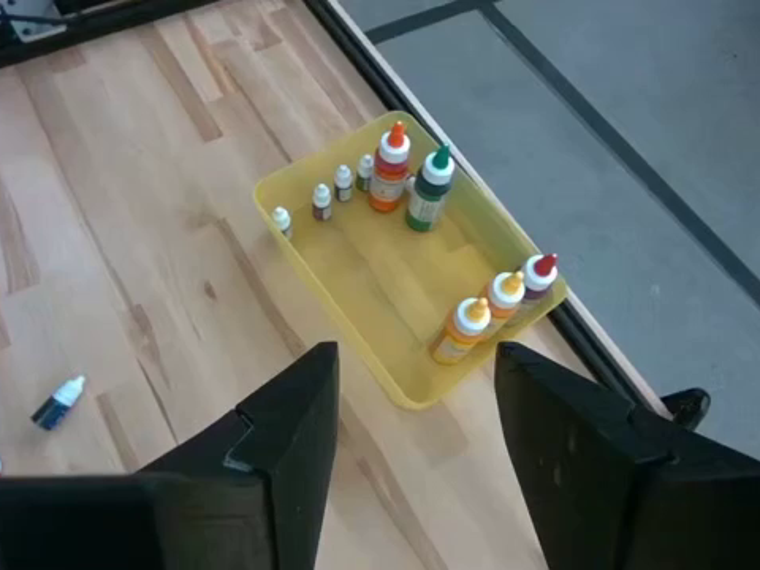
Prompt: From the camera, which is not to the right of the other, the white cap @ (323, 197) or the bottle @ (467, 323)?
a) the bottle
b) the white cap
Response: b

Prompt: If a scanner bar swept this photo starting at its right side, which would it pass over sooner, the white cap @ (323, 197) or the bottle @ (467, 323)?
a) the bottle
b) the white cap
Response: a

